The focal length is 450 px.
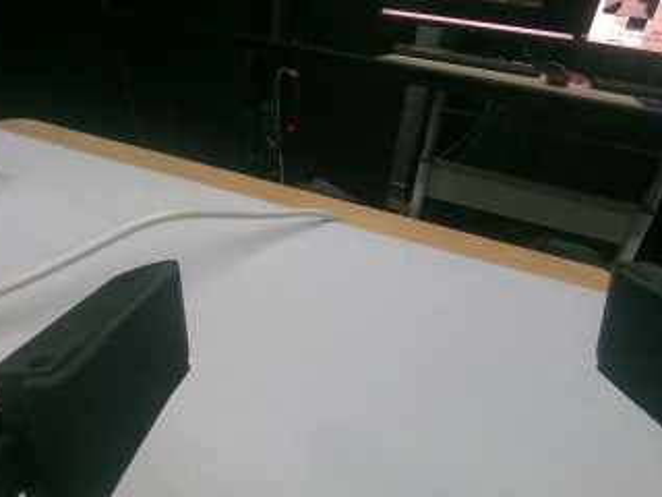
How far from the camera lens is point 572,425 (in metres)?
0.242

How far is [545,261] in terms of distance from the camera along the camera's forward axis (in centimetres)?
45.8

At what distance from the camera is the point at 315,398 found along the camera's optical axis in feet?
0.778

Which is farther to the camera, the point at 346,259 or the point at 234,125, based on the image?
the point at 234,125

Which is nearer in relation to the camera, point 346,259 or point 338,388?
point 338,388

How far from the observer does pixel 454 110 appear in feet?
6.779

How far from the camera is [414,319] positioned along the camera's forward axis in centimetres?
31.0

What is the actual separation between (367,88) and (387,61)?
3.192 feet

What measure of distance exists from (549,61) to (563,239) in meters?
0.967

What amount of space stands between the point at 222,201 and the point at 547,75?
118.2 cm

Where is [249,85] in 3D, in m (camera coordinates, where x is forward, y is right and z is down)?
(1.683, -0.304, -0.607)

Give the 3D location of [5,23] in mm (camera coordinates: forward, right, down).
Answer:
(1239, -890, -614)

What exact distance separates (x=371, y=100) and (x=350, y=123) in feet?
0.505

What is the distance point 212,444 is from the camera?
0.205 meters

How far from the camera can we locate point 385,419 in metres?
0.230

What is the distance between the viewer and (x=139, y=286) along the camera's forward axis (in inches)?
3.00

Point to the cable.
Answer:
[108, 239]

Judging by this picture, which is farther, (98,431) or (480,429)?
(480,429)
